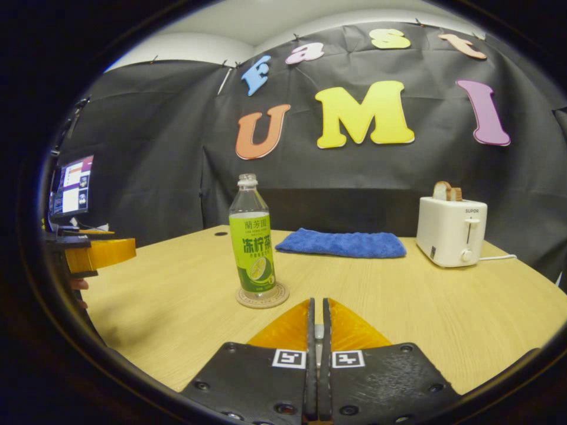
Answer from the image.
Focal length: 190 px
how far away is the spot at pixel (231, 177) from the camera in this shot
94.7 centimeters
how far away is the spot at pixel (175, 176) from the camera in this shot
95.7 centimeters
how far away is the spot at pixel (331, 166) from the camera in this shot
64.3 centimeters
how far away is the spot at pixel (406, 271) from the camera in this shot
30.8 centimeters
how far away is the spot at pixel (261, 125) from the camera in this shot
83.9 centimeters
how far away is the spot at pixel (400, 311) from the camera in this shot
19.0 centimeters
